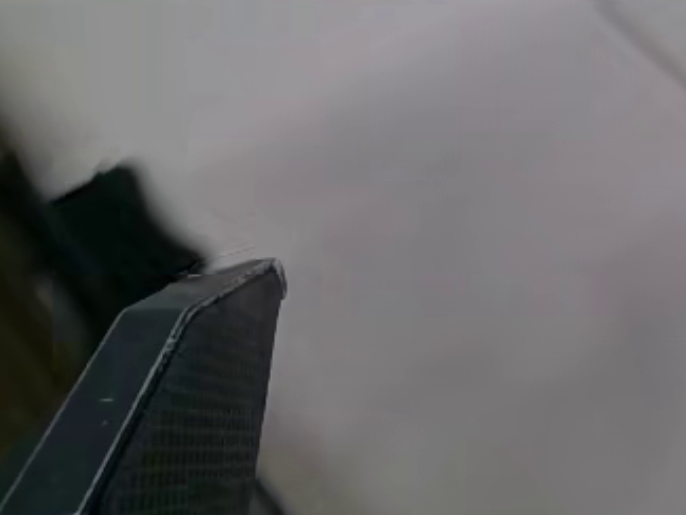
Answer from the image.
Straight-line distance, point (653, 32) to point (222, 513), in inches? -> 8.3 in.
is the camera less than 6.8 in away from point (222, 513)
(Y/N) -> Y.
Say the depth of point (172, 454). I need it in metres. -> 0.071 m.
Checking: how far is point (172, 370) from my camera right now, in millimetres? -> 71 mm.
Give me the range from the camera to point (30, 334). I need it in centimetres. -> 17.7 cm.
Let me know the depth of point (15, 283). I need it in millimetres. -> 181 mm.
